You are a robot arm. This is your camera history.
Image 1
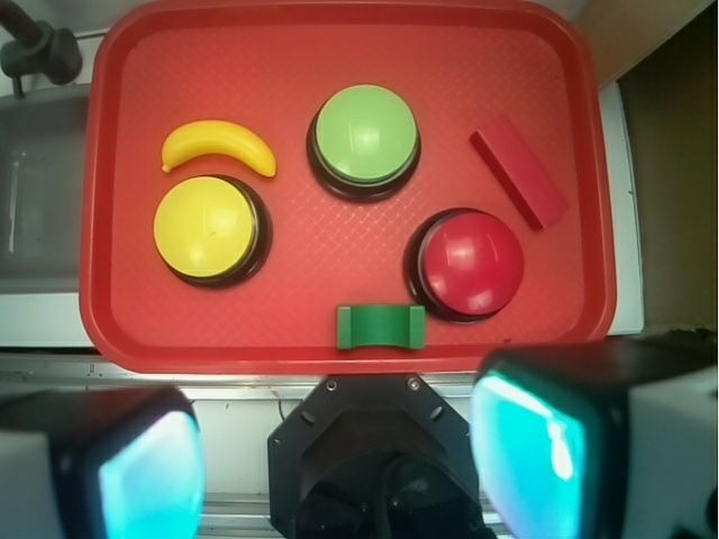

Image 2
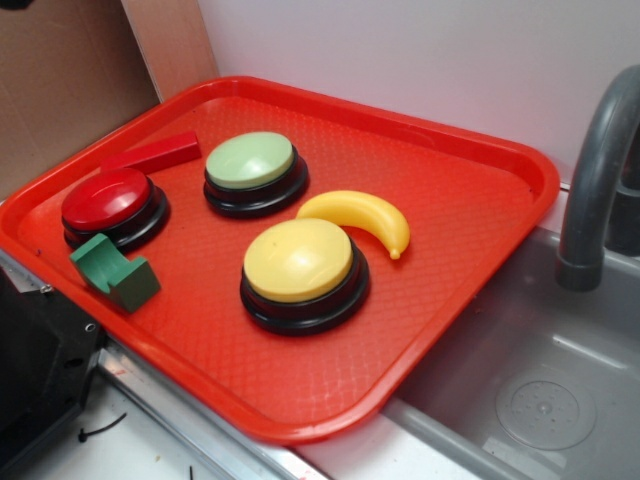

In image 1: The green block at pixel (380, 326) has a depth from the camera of 27.4 centimetres.
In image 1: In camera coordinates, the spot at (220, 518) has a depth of 27.3 centimetres.
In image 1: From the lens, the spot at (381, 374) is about 27.2 centimetres away.
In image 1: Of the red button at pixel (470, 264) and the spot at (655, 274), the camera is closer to the red button at pixel (470, 264).
